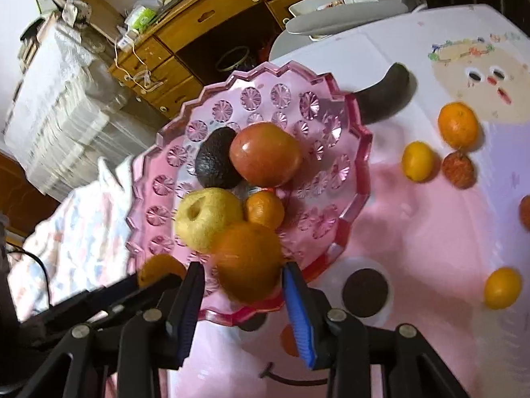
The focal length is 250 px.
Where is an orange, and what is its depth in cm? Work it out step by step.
Position in the image: (264, 209)
Edges: (245, 201), (284, 215)
Size in pixels = √((284 − 245)² + (215 − 201)²) = 41 px
Physical size ≈ 3.9 cm
Distance from the camera = focal length × physical size ÷ size in pixels = 250 × 3.9 ÷ 41 = 23.8 cm
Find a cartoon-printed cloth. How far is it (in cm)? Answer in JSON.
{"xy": [436, 240], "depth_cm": 15.7}
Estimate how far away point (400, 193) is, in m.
0.19
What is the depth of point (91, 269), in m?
0.69
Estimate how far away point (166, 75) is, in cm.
110.4
